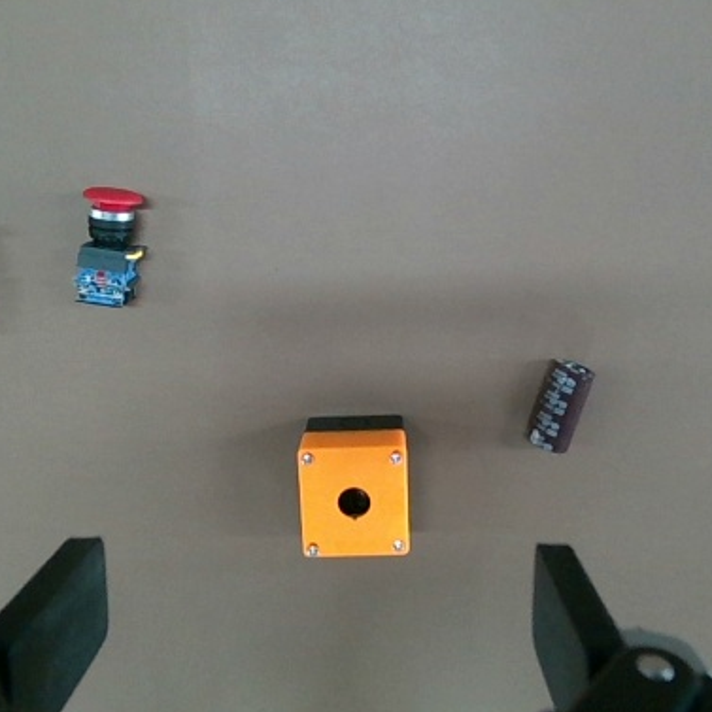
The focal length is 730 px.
How far must the end effector move forward until its tips are level with the orange box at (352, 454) (centimeters)?
31cm
